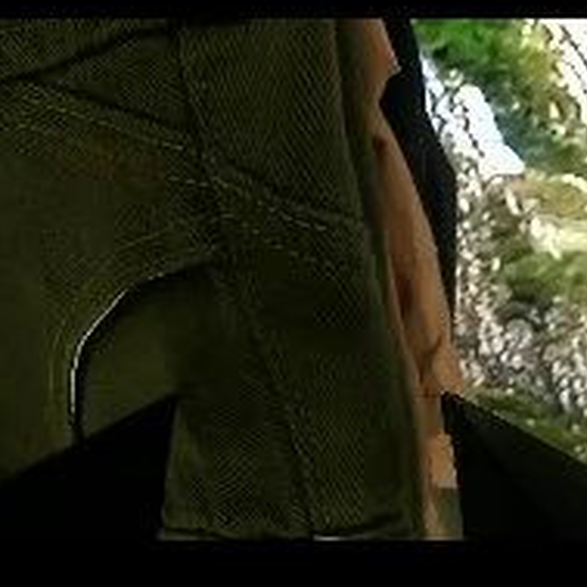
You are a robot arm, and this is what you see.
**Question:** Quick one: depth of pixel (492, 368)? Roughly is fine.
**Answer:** 0.22 m

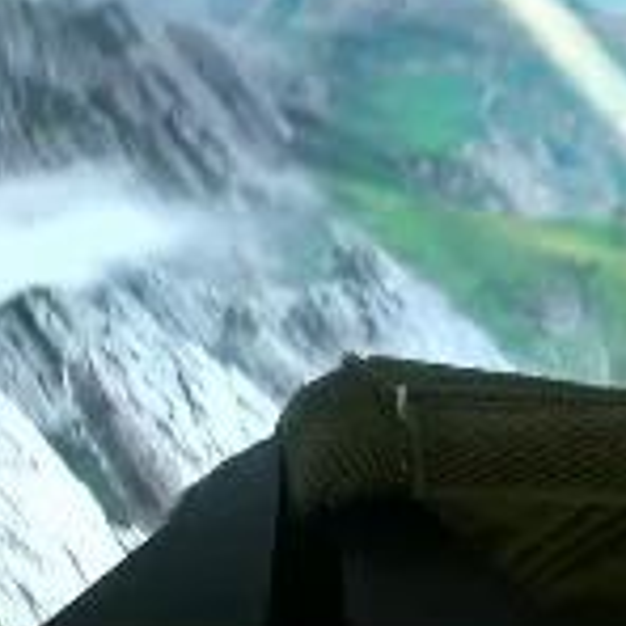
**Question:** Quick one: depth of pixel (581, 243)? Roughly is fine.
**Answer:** 0.73 m

